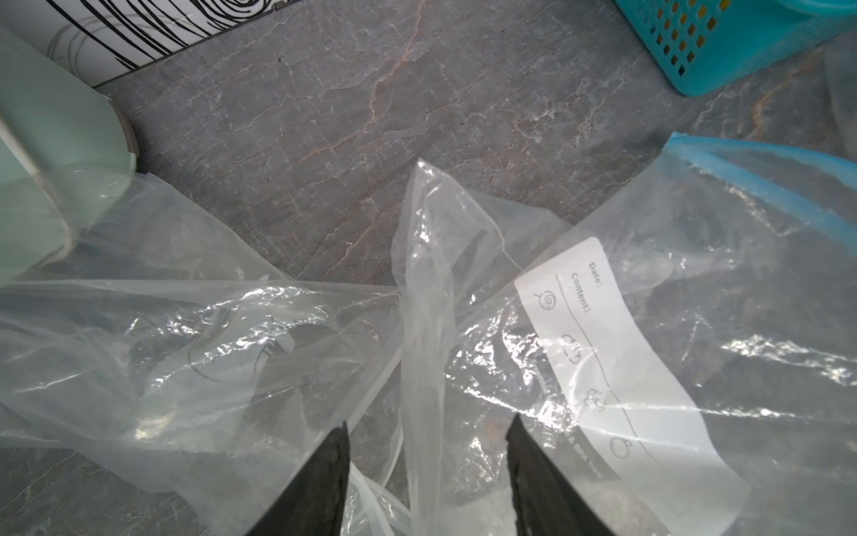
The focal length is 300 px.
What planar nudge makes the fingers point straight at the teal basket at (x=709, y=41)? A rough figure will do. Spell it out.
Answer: right nineteen centimetres; up thirteen centimetres
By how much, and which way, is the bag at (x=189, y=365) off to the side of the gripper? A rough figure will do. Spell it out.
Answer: left fifteen centimetres
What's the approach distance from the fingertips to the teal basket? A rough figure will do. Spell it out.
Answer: nineteen centimetres
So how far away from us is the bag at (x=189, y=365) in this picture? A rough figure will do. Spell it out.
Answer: nineteen centimetres
